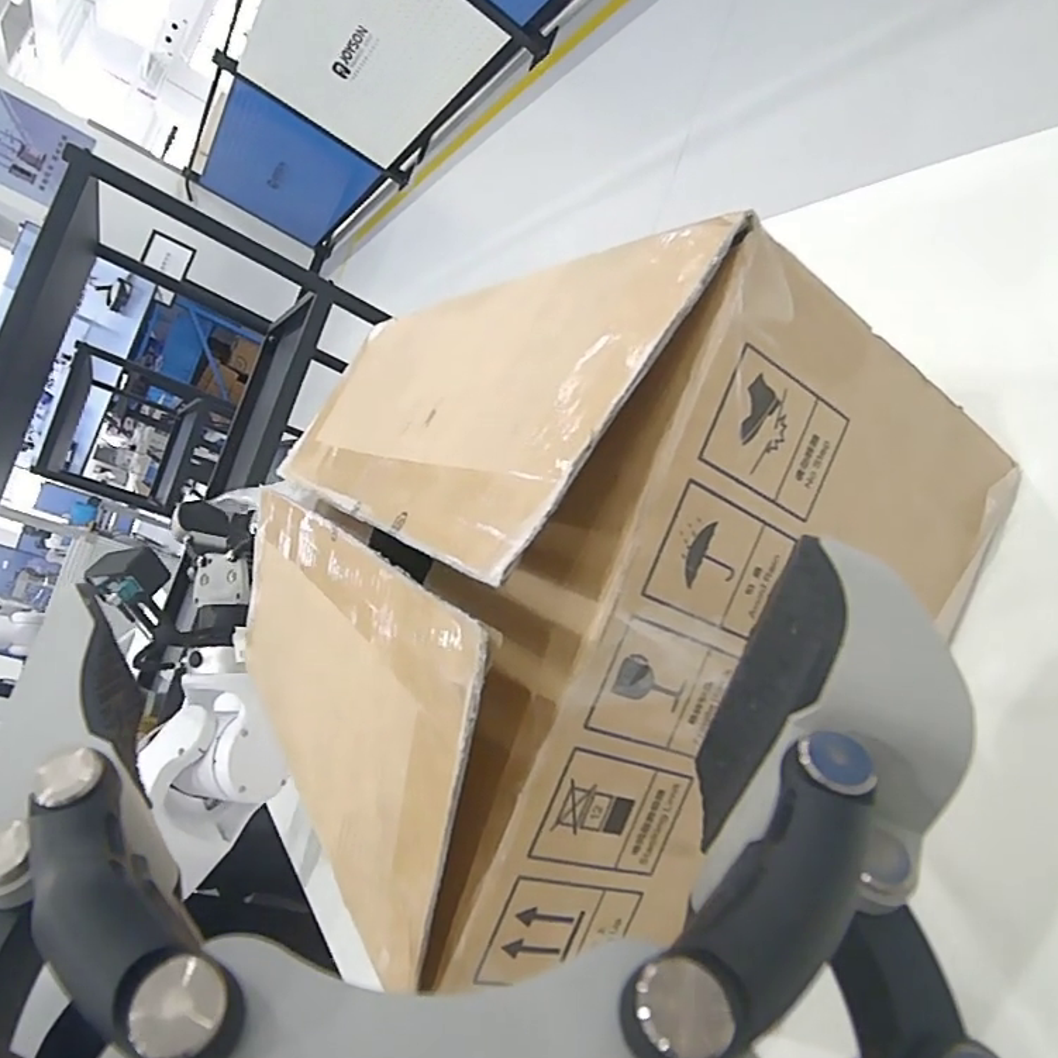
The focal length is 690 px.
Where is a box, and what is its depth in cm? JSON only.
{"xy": [593, 414], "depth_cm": 17.4}
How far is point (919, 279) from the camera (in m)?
0.310
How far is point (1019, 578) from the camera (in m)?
0.243
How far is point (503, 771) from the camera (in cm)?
18.9
